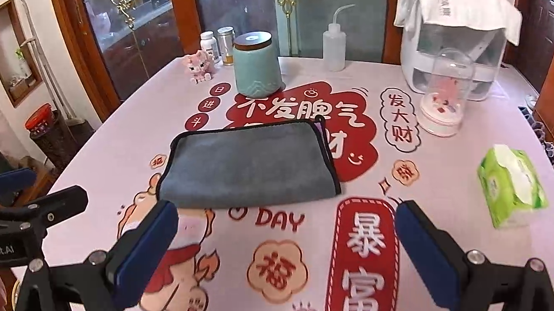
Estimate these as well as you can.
Rotate the picture 90 degrees clockwise. Does the teal jar end up above or below the green packet @ (506, 164)? Answer: Above
For someone standing behind the camera and facing the same way, is the green packet @ (506, 164) to their right or left of the teal jar? Answer: Right
Sliding a ruler held flat across the picture from its bottom edge upward, which of the green packet @ (506, 164) or the teal jar does the ruler reach first? Answer: The green packet
If you convert top-origin pixel y to y-up coordinates using y' = height - y, which has the smaller y', the teal jar or the green packet @ (506, 164)? Answer: The green packet
